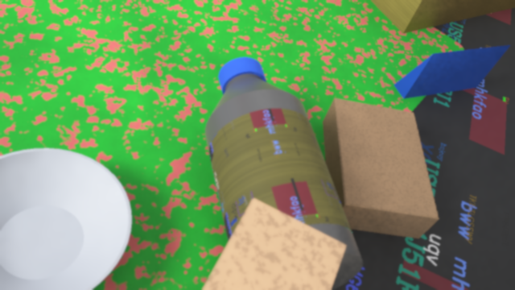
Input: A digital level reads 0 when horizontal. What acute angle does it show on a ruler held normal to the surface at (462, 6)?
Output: 0 degrees.
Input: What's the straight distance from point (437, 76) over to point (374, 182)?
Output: 13.9 cm.
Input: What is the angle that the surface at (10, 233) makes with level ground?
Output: 0 degrees.
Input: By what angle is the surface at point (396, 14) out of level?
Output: 90 degrees.
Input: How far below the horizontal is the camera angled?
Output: 50 degrees.
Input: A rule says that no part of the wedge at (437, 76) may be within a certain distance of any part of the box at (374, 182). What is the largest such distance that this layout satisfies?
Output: 4.4 cm.
